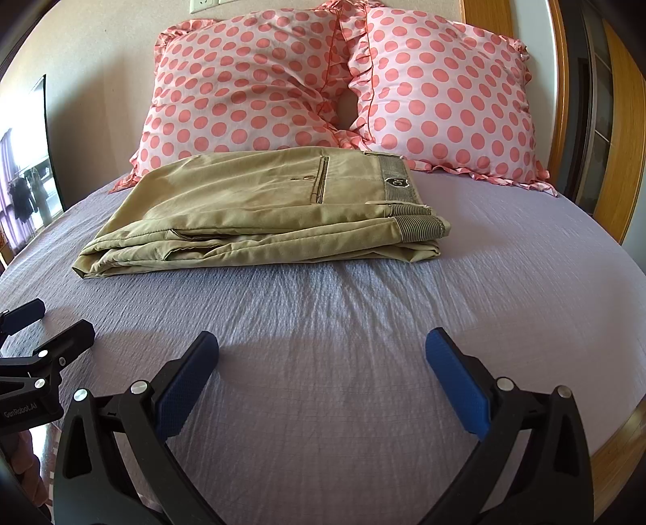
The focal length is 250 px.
> Need depth of point column 501, row 196 from the camera. Reply in plain English.
It's 0.298m away.
> Work out how far point column 261, row 348 is from the camera's viewpoint. Reply in plain English.
Approximately 0.113m.
> point column 368, row 374 vs point column 134, row 248, which is further away
Reply in plain English.
Looks like point column 134, row 248.
